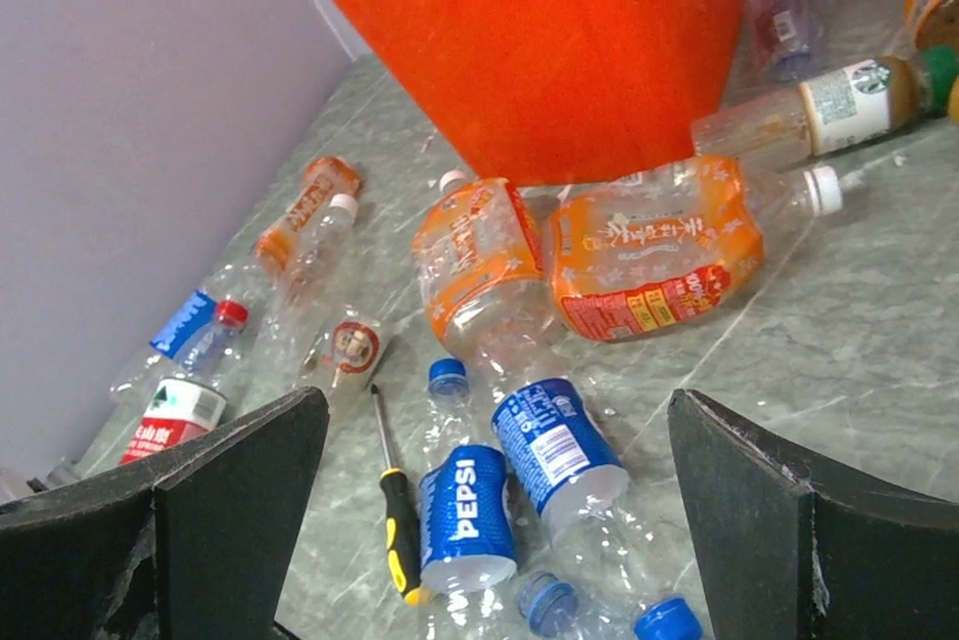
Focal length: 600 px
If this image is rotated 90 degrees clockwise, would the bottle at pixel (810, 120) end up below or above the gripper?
below
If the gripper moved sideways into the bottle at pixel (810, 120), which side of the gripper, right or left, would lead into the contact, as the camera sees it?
right
